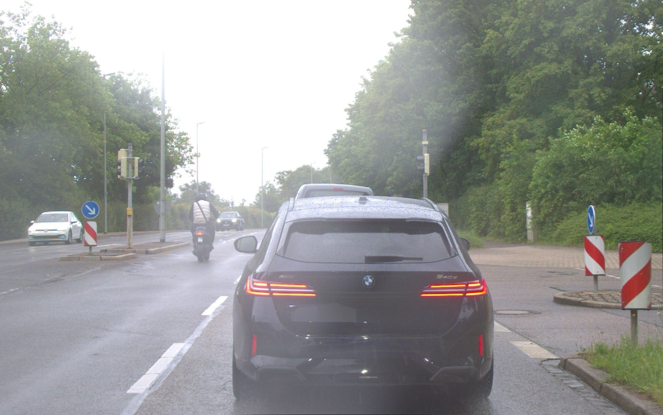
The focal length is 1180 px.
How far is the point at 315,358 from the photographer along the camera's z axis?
7542mm

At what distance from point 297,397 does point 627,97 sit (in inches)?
1655

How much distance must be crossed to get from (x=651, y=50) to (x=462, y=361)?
3960 centimetres

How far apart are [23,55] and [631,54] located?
122ft

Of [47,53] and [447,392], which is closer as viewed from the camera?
[447,392]

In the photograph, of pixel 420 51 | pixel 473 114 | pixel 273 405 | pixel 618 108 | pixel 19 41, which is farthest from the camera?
pixel 19 41

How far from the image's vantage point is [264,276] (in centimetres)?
756

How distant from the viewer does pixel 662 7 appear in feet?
154

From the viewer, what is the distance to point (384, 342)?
756 centimetres

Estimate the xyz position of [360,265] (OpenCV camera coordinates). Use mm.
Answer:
(201, 393, 7605)

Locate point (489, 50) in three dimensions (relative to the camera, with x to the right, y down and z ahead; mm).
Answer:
(7044, -6692, 52149)

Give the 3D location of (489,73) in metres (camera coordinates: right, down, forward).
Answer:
(7.33, -5.89, 54.13)

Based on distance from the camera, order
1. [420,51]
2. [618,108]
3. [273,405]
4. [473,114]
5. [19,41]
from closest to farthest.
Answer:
[273,405] < [618,108] < [473,114] < [420,51] < [19,41]

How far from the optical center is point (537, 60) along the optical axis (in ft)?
156

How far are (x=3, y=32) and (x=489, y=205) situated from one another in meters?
33.1

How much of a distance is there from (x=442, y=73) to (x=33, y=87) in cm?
3250

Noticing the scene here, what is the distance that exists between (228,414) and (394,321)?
1.20 meters

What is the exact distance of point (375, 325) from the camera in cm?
753

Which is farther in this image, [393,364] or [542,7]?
[542,7]

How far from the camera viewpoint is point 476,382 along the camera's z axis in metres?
7.49

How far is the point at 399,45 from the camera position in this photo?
7024 centimetres

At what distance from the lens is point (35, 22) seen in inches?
2895

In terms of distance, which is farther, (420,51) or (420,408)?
(420,51)
